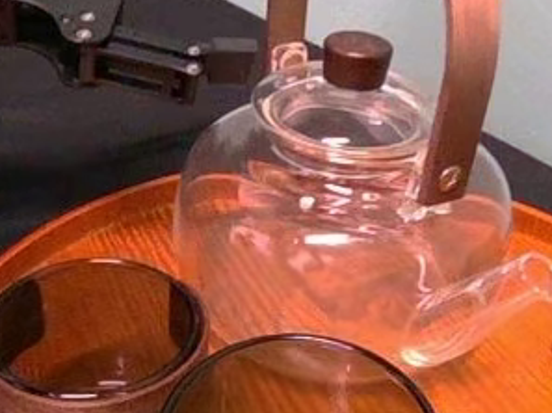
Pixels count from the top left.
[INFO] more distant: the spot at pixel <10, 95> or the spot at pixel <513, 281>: spot at pixel <10, 95>
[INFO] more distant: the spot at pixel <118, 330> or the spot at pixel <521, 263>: spot at pixel <118, 330>
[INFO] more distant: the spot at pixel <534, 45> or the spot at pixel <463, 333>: spot at pixel <534, 45>
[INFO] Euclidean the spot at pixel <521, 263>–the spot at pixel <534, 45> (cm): 30.7
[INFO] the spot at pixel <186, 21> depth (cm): 71.5
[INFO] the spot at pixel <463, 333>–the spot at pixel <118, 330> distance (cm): 12.8
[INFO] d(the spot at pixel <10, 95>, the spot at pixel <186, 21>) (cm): 23.8
